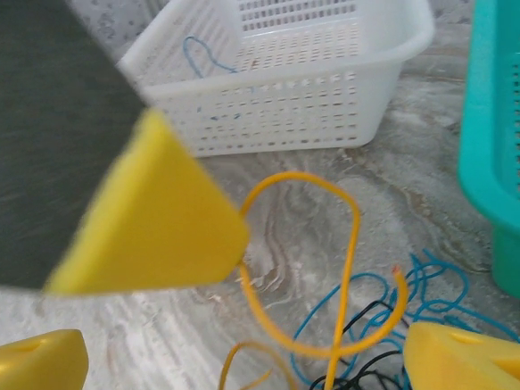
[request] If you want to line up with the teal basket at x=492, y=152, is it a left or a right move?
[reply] Right.
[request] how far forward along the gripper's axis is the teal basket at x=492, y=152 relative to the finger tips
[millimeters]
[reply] Approximately 75 millimetres.
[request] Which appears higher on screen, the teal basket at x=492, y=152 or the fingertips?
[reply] The teal basket at x=492, y=152.
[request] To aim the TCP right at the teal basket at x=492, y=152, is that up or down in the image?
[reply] Up.
